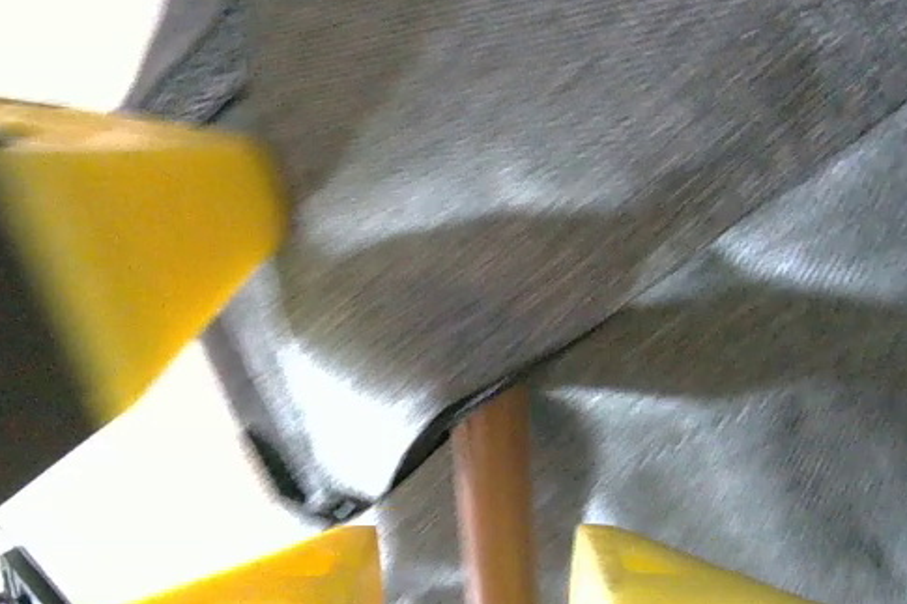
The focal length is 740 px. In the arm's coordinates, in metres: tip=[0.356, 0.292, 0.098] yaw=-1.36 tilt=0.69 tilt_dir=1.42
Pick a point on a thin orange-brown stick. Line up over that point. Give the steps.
Thin orange-brown stick: at (490, 470)
Going straight down, the gripper lands at: (586, 483)
Gap right in the image ≈ -0.009 m
Gap up in the image ≈ 0.004 m
Image right, in the arm's axes = (cos(yaw), sin(yaw)) = (cos(-1.36), sin(-1.36)) = (0.209, -0.978)
Image up, in the arm's axes = (-sin(yaw), cos(yaw)) = (0.978, 0.209)
Move = gap right × image right + gap up × image up = -0.009 × (0.209, -0.978) + 0.004 × (0.978, 0.209) = (0.002, 0.010) m
Goal = tip + move = (0.356, 0.292) + (0.002, 0.010) = (0.358, 0.302) m
Distance to move = √(0.002² + 0.010²) = 0.010 m
Already lined up (within 0.02 m)? 0.010 < 0.02, so yes
